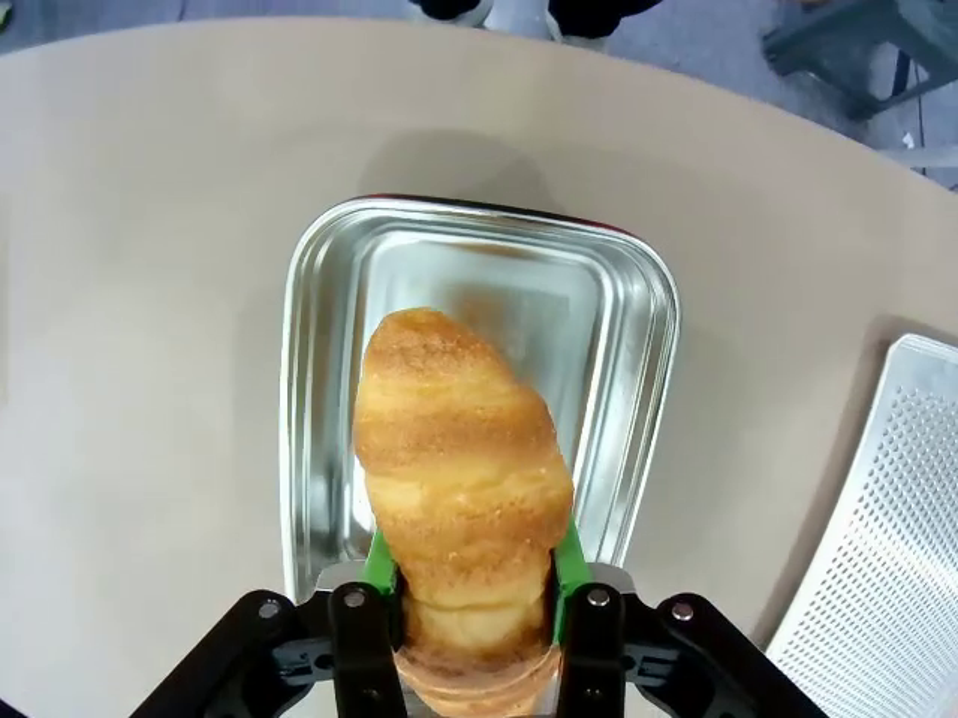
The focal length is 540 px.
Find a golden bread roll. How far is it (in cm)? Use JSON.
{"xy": [461, 456], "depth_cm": 10.8}
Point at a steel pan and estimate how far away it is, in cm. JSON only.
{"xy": [321, 316], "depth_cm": 19.1}
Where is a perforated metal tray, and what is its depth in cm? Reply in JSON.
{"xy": [898, 552], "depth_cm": 25.6}
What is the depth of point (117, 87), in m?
0.195
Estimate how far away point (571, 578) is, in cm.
10.8
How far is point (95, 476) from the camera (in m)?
0.252
